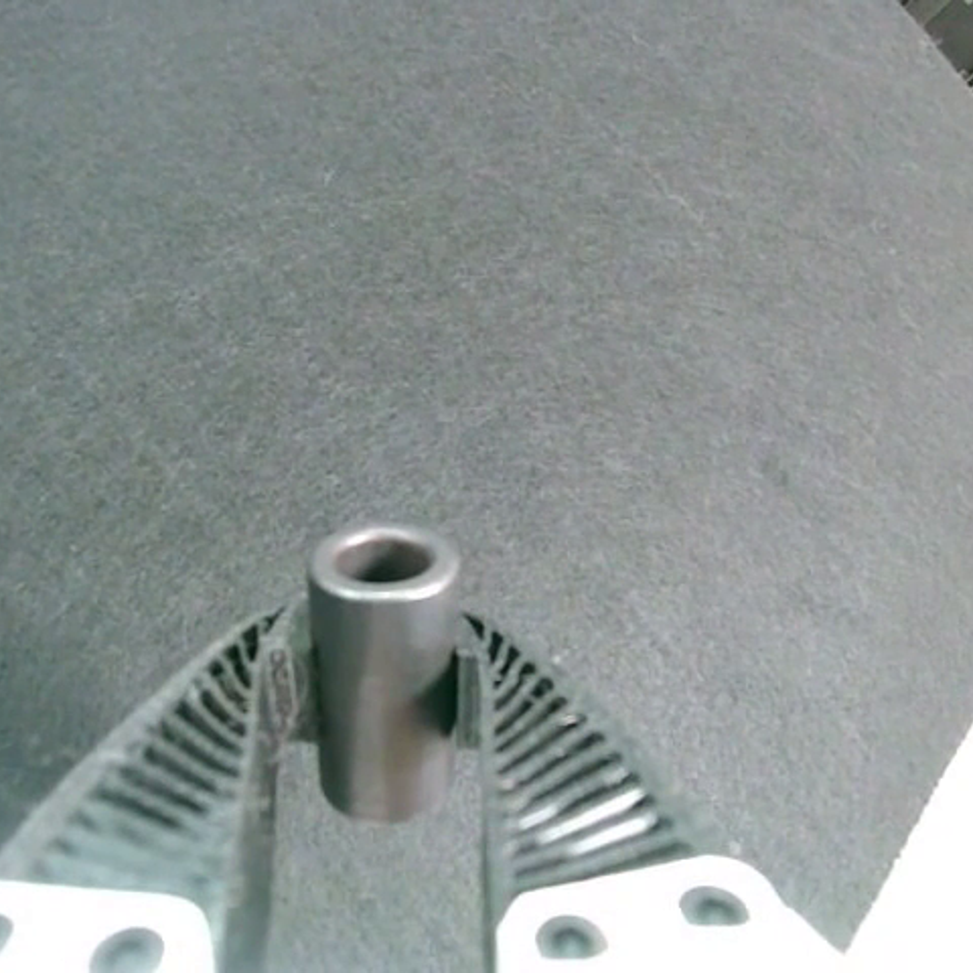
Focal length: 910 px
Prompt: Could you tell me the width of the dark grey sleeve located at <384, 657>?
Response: ~18 millimetres.

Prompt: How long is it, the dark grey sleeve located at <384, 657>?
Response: ~42 millimetres.

